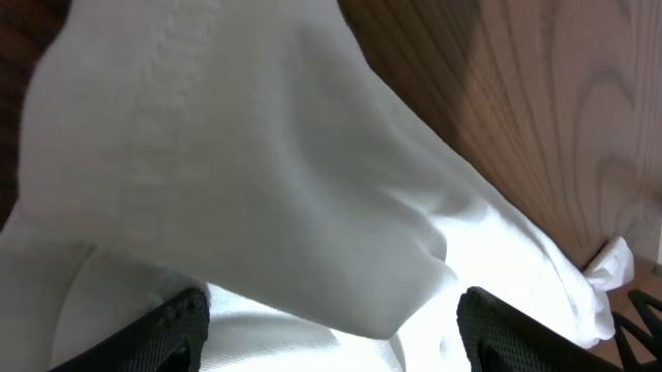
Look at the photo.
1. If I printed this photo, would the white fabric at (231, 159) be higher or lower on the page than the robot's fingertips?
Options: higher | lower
higher
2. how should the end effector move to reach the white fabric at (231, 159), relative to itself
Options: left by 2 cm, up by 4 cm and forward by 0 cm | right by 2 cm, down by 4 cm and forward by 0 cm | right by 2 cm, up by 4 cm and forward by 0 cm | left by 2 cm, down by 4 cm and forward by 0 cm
left by 2 cm, up by 4 cm and forward by 0 cm
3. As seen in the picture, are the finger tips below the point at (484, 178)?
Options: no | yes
yes
